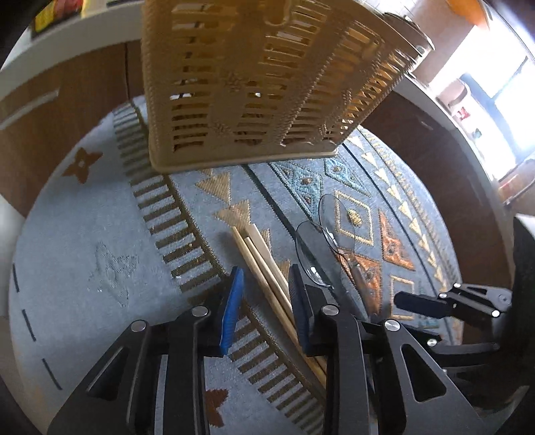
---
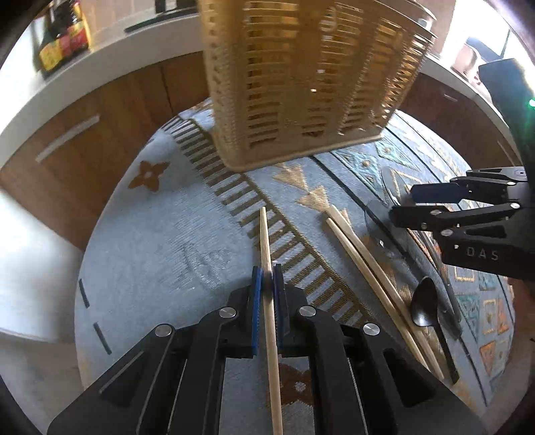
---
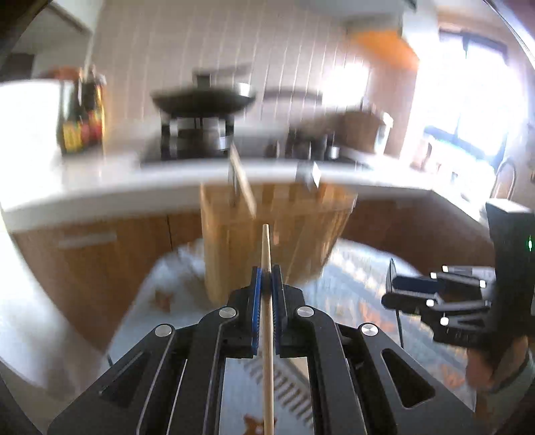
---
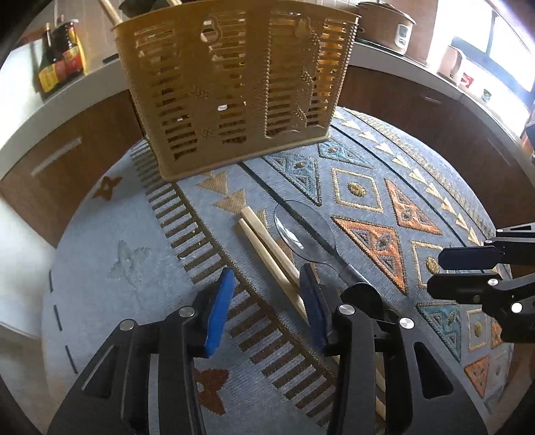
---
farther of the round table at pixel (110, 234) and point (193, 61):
round table at pixel (110, 234)
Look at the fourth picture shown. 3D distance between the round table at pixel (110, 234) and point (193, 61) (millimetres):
154
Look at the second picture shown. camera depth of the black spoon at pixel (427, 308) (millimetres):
115
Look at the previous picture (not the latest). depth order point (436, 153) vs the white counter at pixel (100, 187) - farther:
point (436, 153)
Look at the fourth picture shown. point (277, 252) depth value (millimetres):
142
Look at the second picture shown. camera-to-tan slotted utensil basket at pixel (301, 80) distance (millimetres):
107
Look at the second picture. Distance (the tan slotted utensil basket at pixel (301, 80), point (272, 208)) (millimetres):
94
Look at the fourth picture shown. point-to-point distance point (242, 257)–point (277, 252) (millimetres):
25
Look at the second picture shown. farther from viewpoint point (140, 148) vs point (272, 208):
point (140, 148)
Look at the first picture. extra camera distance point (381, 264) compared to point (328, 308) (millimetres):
97
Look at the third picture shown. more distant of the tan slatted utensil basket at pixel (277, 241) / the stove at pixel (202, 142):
stove
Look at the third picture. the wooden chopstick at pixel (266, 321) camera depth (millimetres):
116
